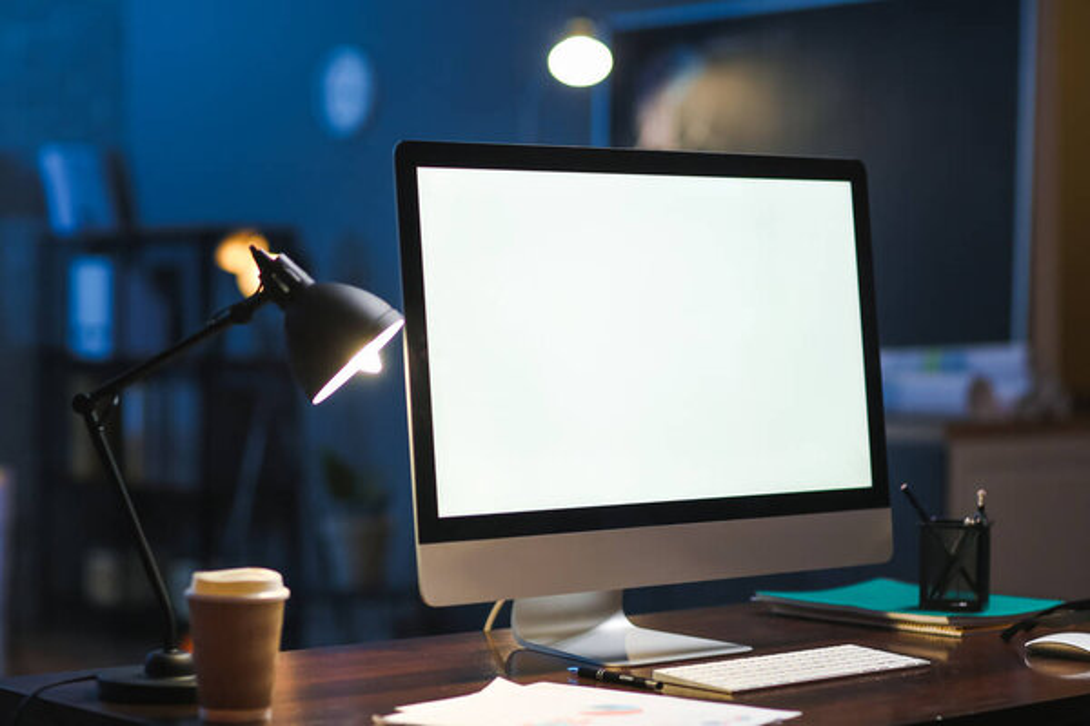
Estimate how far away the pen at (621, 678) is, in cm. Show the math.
Edges: (568, 669), (664, 686)
Physical span across the line of sight ~ 9.4 cm
Span in pixels = sqrt((664 - 568)**2 + (686 - 669)**2) = 97 px
Focal length ~ 2730 px
Depth = focal length * physical span / span in pixels = 2730 * 9.4 / 97 = 264.6 cm
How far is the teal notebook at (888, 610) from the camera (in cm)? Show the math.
Edges: (752, 598), (1061, 602)
Physical span across the line of sight ~ 33.8 cm
Span in pixels = sqrt((1061 - 752)**2 + (602 - 598)**2) = 309 px
Depth = focal length * physical span / span in pixels = 2730 * 33.8 / 309 = 298.6 cm
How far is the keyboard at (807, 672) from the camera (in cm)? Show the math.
Edges: (669, 684), (903, 655)
Physical span across the line of sight ~ 23.4 cm
Span in pixels = sqrt((903 - 669)**2 + (684 - 655)**2) = 236 px
Depth = focal length * physical span / span in pixels = 2730 * 23.4 / 236 = 270.7 cm
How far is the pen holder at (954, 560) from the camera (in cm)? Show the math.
Edges: (954, 519), (954, 612)
Physical span across the line of sight ~ 10.1 cm
Span in pixels = 612 - 519 = 93 px
Depth = focal length * physical span / span in pixels = 2730 * 10.1 / 93 = 296.5 cm
